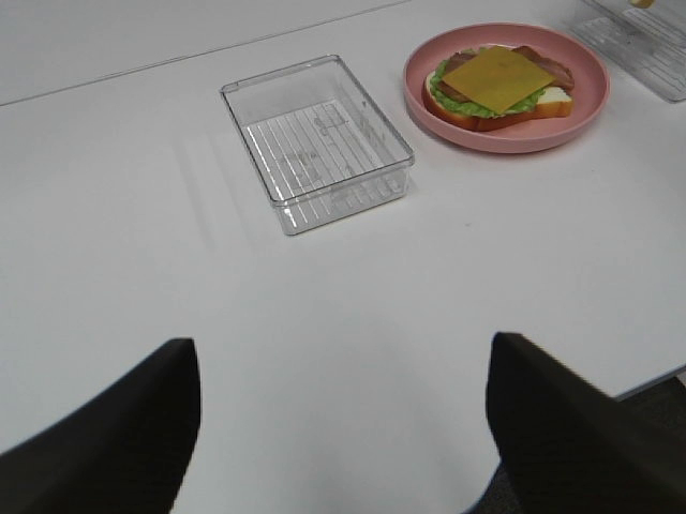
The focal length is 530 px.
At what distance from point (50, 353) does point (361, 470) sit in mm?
253

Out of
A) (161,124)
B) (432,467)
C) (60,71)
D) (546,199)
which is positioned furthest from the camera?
(60,71)

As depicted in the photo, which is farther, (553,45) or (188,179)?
(553,45)

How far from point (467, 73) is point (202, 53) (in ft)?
1.120

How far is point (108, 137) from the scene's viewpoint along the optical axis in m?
0.580

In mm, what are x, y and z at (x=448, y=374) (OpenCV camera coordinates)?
(77, 101, 379)

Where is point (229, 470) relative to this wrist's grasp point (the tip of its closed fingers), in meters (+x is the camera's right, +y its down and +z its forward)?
(-0.072, 0.122, 0.225)

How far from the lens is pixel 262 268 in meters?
0.452

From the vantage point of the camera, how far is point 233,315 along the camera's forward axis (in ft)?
1.385

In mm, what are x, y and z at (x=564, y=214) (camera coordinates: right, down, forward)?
(197, -17, 470)

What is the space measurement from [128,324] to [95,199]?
0.158 meters

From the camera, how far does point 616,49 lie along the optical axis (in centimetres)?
60.6

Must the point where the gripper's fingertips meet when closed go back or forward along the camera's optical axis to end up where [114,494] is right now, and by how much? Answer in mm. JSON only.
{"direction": "back", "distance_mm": 43}

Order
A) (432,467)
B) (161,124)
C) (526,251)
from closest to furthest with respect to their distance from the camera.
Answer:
1. (432,467)
2. (526,251)
3. (161,124)

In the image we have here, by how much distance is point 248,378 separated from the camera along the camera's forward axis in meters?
0.386

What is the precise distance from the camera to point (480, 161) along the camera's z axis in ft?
1.710

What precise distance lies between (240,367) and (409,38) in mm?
476

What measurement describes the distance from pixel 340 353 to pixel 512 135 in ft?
0.956

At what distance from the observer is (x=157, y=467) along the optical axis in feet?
0.314

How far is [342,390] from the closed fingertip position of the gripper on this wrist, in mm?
267

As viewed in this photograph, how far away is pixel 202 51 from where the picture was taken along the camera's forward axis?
68.3 cm

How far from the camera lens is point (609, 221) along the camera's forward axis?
46.3 centimetres

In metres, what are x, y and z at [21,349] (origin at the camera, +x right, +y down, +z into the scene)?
(-0.247, 0.090, 0.414)

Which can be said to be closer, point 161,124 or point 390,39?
point 161,124

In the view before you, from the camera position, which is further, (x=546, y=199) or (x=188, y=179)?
(x=188, y=179)

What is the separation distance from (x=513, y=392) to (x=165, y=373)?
0.067 meters

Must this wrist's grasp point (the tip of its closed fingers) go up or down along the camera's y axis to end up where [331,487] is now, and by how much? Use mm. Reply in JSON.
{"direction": "down", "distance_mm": 128}
